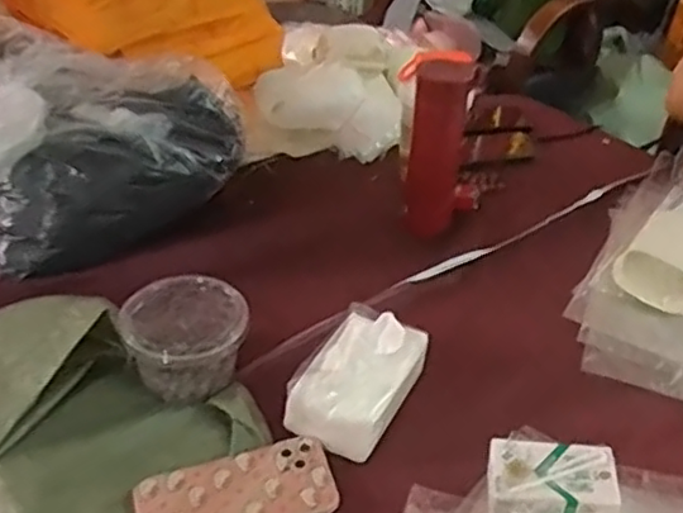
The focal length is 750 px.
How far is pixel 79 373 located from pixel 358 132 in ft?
1.681

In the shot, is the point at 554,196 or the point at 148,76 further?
the point at 554,196

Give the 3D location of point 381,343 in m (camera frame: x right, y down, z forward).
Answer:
(0.037, 0.079, 0.678)

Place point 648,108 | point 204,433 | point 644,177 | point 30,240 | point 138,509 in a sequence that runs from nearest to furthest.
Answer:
point 138,509 < point 204,433 < point 30,240 < point 644,177 < point 648,108

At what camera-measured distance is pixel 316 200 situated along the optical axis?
0.891 metres

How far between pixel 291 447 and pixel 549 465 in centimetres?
22.7

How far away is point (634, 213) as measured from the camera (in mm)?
964

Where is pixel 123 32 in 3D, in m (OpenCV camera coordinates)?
(-0.298, -0.310, 1.082)

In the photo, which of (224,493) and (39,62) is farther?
(39,62)

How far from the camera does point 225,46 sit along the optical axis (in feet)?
3.853

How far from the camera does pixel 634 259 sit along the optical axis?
88.1cm

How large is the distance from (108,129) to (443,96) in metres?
0.369

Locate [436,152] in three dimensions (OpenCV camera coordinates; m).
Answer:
(0.118, -0.126, 0.909)

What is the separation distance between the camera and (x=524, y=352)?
31.01 inches

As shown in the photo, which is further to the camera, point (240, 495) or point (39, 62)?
point (39, 62)

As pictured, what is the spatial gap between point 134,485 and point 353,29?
0.855m

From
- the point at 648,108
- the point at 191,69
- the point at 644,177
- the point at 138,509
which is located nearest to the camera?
the point at 138,509

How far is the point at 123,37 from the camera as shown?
1.087 m

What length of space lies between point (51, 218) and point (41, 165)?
55 millimetres

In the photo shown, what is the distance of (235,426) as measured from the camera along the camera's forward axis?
69.5 cm

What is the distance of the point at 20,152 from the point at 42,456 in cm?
29.5

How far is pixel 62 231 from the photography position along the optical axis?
2.698 feet

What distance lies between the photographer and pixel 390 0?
200.6 cm
